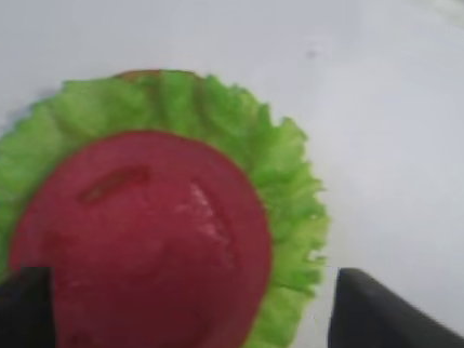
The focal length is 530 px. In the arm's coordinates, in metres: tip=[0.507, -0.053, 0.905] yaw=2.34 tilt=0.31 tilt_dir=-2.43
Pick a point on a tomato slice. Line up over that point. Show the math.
Tomato slice: pixel (142, 258)
Spot straight below the gripper: (192, 279)
Error right in the image ≈ -0.014 m
Error up in the image ≈ 0.006 m
Image right, in the arm's axes = (cos(yaw), sin(yaw)) = (cos(2.34), sin(2.34)) = (-0.696, 0.718)
Image up, in the arm's axes = (-sin(yaw), cos(yaw)) = (-0.718, -0.696)
Move = error right * image right + error up * image up = -0.014 * (-0.696, 0.718) + 0.006 * (-0.718, -0.696) = (0.005, -0.014) m
Goal = tip + move = (0.507, -0.053) + (0.005, -0.014) = (0.512, -0.067) m
Length of the move = sqrt(0.005^2 + (-0.014)^2) = 0.015 m
Lined up to begin with (within 0.02 m)? 0.015 < 0.02, so yes
